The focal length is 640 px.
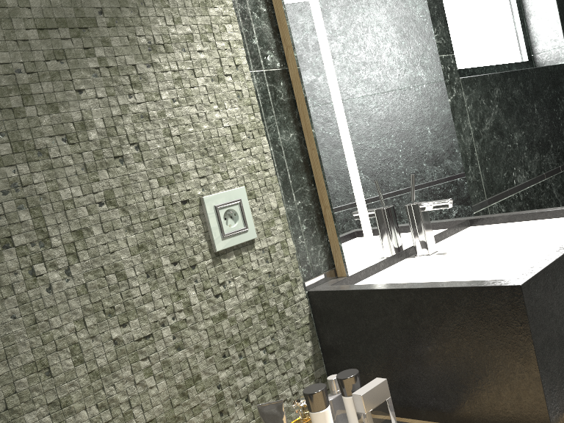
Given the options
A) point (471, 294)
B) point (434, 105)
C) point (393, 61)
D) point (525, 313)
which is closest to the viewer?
point (525, 313)

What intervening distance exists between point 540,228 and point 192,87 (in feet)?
3.81

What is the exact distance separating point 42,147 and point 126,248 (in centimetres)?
25

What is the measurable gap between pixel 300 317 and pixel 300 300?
42 millimetres

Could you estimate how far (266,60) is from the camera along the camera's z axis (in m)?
1.67

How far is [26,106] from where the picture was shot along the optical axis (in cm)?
127

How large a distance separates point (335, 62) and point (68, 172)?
2.61 ft

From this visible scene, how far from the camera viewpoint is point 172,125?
4.82 ft

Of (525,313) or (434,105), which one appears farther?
(434,105)

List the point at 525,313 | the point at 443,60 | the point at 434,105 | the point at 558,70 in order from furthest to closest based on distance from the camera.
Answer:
the point at 558,70
the point at 443,60
the point at 434,105
the point at 525,313

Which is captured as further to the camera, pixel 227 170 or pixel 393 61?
pixel 393 61

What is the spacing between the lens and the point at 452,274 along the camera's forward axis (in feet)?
6.03

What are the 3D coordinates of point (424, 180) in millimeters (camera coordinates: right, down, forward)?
(450, -98, 1997)

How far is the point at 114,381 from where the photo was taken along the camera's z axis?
1335 mm

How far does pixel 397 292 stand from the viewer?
146cm

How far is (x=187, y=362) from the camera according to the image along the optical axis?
144 centimetres

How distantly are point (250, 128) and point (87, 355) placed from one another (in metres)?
0.63

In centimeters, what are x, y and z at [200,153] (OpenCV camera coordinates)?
(-18, -13, 151)

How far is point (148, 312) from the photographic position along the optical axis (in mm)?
1394

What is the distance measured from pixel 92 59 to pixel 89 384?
635mm

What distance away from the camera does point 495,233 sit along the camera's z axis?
202 cm

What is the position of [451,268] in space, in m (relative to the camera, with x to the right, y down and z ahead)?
(0.49, 0.17, 1.84)

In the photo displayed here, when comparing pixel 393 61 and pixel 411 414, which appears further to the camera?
pixel 393 61
